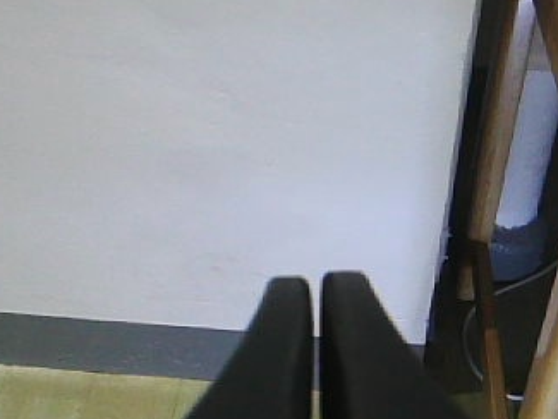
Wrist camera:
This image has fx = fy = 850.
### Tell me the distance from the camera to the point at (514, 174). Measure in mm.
Around 1295 millimeters

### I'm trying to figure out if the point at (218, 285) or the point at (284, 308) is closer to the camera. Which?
The point at (284, 308)

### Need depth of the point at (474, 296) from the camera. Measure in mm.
Around 1243 millimeters

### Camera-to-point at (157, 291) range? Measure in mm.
Around 1154 millimeters

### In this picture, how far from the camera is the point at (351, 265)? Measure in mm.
Around 1081 millimeters

